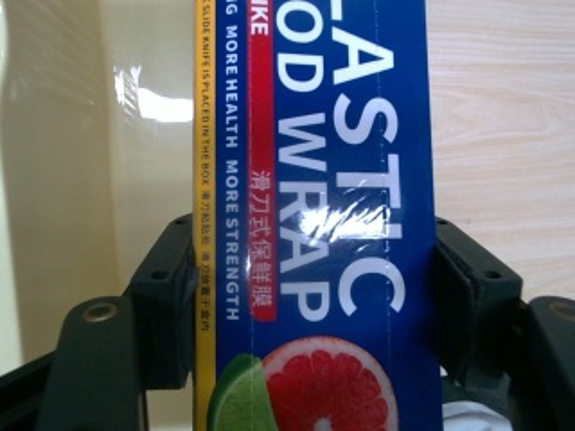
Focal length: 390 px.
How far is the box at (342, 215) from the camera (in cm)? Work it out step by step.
True span ≈ 5.3 cm
Endpoints: (194, 215), (433, 215)
Apparent span = 433 - 194 = 239 px
Distance from the camera = focal length × true span / apparent span = 390 × 5.3 / 239 = 8.6 cm
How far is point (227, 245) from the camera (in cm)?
8.3
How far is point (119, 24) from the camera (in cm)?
28.6
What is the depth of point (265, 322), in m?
0.081
